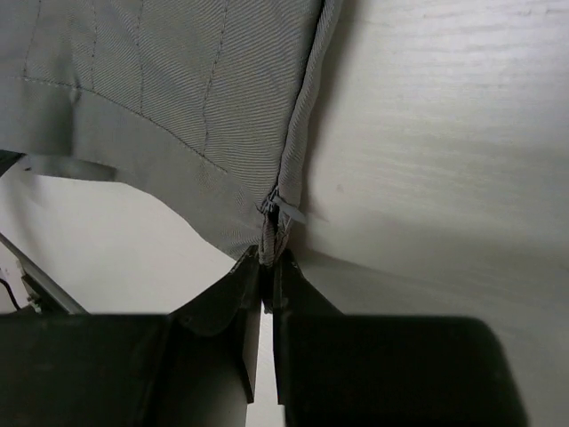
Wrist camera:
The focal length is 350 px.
By my estimate, the spot at (x=251, y=345) is 10.1 cm from the camera.
A straight line from the spot at (x=450, y=132) to the spot at (x=109, y=84) would be 17.8 cm long.
From the lens, the spot at (x=306, y=158) is about 13.1 cm away.
From the lens, the spot at (x=240, y=77) is about 13.3 cm away.
Measured from the camera, the spot at (x=450, y=132) is 9.6 cm away.
In the comparison between the spot at (x=553, y=58) and the spot at (x=340, y=157), the closer to the camera is the spot at (x=553, y=58).
